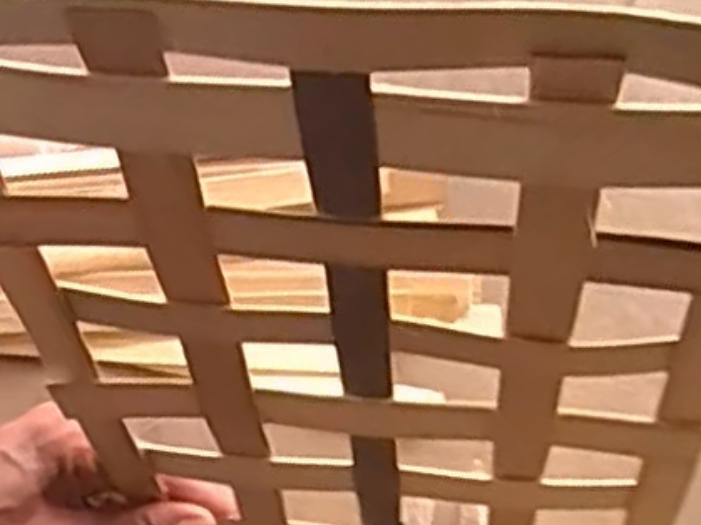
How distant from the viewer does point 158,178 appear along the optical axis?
0.290 metres

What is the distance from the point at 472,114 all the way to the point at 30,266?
152 mm

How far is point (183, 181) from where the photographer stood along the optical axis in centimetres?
29.0

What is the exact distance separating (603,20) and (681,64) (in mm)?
21

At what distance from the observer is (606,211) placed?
272 mm

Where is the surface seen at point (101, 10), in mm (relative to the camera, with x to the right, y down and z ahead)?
(-55, -55, 246)

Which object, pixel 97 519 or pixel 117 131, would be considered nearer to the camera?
pixel 117 131

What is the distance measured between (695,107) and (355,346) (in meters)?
0.141

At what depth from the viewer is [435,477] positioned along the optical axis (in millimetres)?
407

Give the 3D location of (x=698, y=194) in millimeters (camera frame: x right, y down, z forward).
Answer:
(84, -16, 264)

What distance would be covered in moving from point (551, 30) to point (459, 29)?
0.76 inches

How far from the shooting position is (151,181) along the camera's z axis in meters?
0.292

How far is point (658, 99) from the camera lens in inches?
9.56

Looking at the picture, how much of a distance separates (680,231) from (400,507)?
210 mm

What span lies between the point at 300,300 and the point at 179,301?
38 mm

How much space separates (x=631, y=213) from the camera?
0.891 feet

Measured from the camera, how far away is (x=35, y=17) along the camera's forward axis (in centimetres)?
25.1

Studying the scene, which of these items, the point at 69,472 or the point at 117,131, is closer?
the point at 117,131

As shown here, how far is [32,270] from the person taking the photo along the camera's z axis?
0.332 m

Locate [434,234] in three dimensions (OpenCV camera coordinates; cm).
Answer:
(2.2, -0.7, 28.9)
